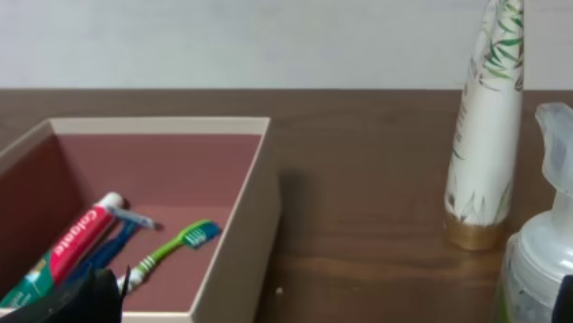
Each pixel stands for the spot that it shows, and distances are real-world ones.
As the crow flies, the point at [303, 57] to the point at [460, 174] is 34.3 cm.
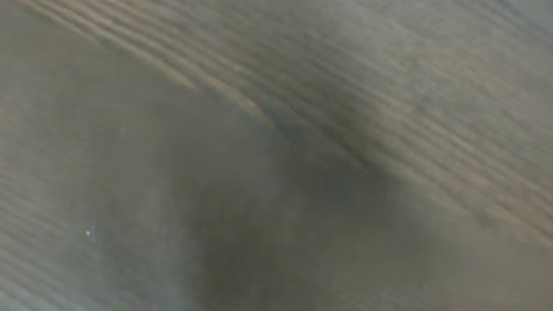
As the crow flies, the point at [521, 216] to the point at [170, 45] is 29.4 cm.
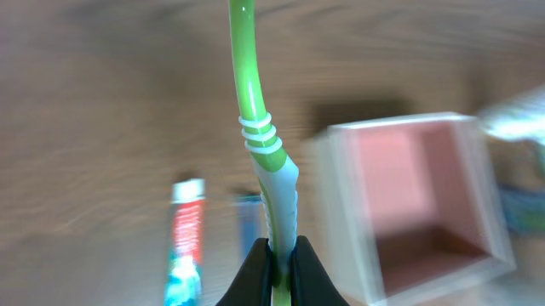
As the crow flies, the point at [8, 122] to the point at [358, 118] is 42.3 cm.
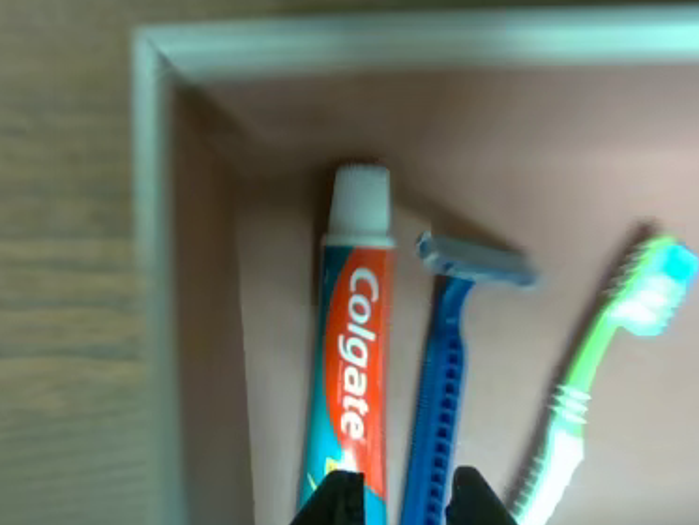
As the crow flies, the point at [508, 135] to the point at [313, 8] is 7.7 cm.
